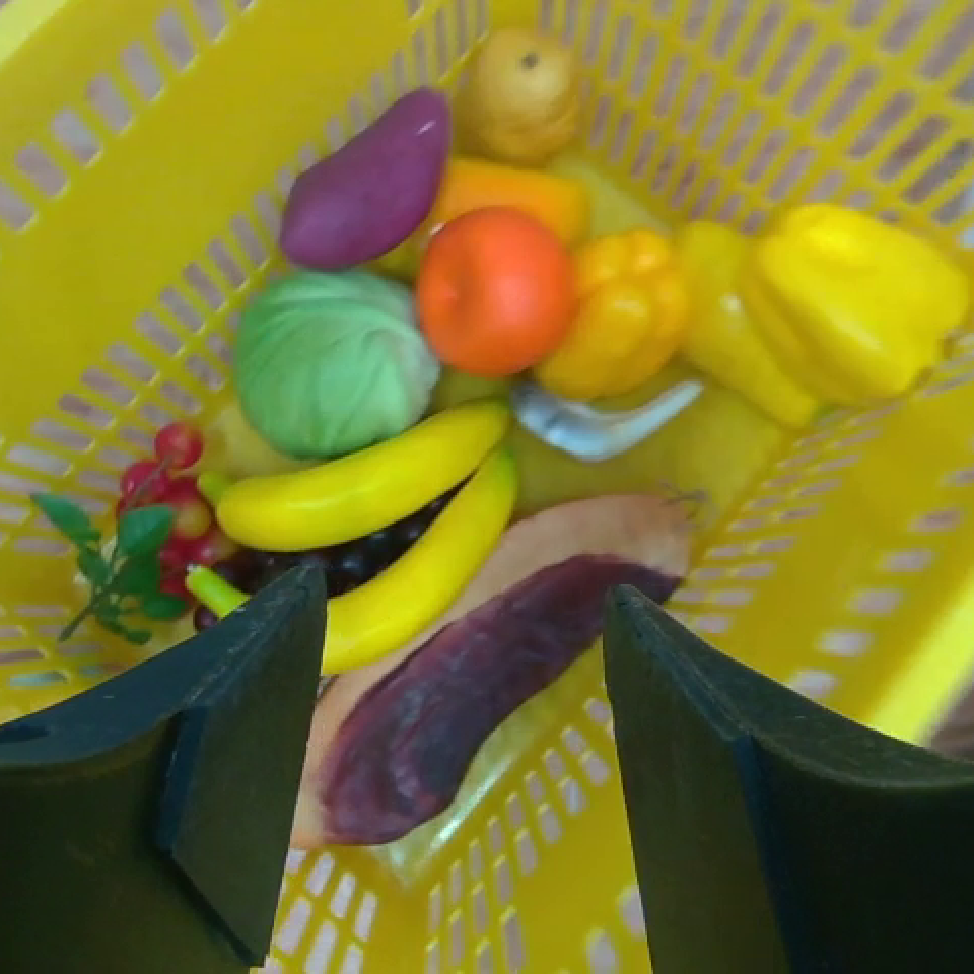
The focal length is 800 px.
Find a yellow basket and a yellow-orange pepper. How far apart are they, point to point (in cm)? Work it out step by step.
Yellow basket: at (35, 244), depth ≈ 27.6 cm
Yellow-orange pepper: at (630, 323), depth ≈ 36.2 cm
Gap across the image ≈ 22.7 cm
Depth gap = 36.2 − 27.6 = 8.6 cm
Total distance = √(gap across the image² + depth gap²) = √(22.7² + 8.6²) = 24.3 cm
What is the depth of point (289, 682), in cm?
12.0
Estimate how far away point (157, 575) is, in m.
0.394
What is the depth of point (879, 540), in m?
0.256
